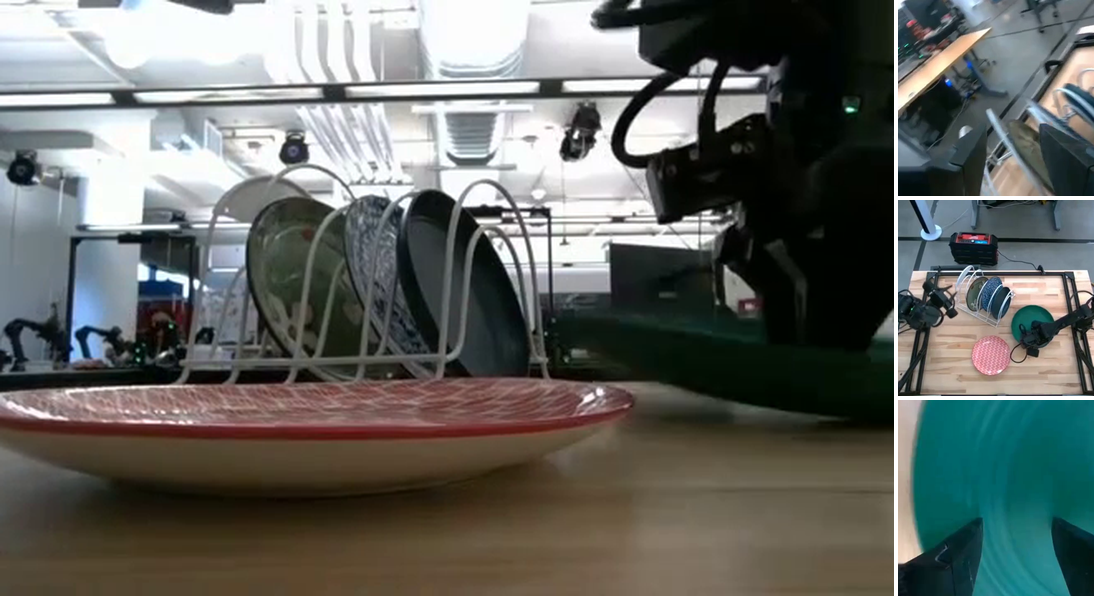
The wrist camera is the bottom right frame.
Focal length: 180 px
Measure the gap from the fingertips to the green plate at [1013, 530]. Roughly 0.9 centimetres.
